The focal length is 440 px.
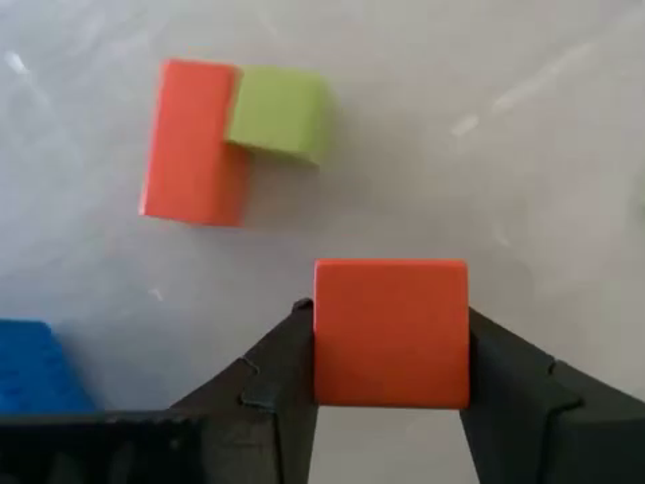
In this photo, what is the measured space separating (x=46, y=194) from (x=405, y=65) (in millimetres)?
174

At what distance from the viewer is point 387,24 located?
0.605 ft

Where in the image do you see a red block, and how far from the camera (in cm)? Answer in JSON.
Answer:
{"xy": [391, 331], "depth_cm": 8.4}

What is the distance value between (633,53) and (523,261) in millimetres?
95

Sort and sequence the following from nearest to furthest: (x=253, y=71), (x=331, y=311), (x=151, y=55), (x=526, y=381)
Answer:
(x=526, y=381) → (x=331, y=311) → (x=253, y=71) → (x=151, y=55)

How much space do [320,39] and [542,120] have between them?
0.327 feet

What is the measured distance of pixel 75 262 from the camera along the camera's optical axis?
20.7 cm

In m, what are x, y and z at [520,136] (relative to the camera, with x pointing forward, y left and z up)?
(0.176, -0.082, 0.044)

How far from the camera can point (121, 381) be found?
0.20 metres

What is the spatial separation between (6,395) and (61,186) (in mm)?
93

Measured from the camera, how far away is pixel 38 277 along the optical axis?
21.0 cm

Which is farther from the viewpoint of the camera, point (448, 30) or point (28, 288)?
point (28, 288)

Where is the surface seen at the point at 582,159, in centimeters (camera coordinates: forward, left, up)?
(17.3, -10.7, 3.4)

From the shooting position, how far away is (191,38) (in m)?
0.20

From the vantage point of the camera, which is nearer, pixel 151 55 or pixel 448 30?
pixel 448 30

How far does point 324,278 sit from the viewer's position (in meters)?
0.09

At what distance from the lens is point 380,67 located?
185mm

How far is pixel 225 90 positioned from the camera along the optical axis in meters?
0.16
